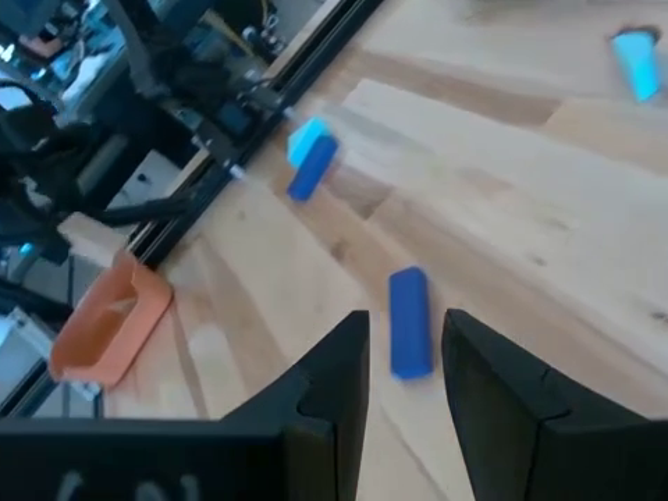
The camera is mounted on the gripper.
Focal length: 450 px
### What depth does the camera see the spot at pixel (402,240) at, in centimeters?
I'd estimate 36.3 cm.

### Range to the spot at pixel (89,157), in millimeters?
About 977 mm.

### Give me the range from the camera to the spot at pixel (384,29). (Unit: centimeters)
Its depth is about 57.8 cm.

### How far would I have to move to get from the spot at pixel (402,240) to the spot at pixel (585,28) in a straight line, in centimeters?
Roughly 22.5 cm.

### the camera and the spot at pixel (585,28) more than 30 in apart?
No

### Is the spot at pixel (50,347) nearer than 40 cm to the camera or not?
No

